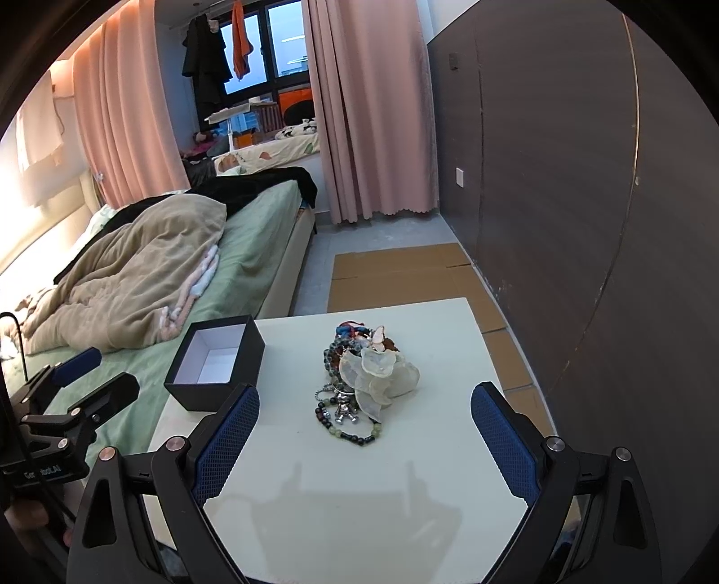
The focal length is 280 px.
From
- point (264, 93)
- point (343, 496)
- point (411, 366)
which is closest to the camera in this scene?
point (343, 496)

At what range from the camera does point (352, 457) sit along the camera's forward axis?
24.6cm

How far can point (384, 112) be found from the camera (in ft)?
4.183

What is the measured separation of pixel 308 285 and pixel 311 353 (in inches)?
38.18

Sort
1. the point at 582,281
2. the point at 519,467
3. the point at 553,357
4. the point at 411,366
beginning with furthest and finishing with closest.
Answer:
the point at 553,357 → the point at 582,281 → the point at 411,366 → the point at 519,467

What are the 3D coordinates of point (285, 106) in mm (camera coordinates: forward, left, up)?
(1859, 675, 1757)

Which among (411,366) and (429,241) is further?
(429,241)

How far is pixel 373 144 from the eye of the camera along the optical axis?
1417 mm

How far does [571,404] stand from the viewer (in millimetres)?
532

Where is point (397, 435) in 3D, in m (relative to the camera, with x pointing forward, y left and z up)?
(0.257, -0.035, -0.127)

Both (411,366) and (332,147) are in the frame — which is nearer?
(411,366)

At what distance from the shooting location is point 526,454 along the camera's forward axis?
0.062 meters

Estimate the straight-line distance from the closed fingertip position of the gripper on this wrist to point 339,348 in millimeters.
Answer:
196

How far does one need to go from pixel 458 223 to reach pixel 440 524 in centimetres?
143.8

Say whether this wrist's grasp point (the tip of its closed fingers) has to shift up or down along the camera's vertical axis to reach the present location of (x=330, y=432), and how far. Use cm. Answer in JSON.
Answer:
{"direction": "down", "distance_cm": 9.3}

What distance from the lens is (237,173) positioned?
129.2 centimetres

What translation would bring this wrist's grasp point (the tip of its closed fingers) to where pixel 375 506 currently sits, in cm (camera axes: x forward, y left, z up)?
(7.5, -0.9, -14.0)

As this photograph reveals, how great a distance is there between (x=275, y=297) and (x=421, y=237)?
977 millimetres

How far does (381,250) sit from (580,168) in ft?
3.665

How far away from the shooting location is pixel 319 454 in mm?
251

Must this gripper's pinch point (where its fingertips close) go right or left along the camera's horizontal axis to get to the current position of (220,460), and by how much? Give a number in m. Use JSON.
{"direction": "left", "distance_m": 0.047}

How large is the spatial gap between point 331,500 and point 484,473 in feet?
0.473

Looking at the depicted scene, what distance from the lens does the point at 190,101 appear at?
1.610 meters

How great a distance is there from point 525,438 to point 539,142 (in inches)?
30.95

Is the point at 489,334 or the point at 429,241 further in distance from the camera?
the point at 429,241

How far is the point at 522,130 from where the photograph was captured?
58.5 centimetres

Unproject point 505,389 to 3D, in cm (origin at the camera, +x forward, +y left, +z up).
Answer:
(73.2, -42.6, -24.0)
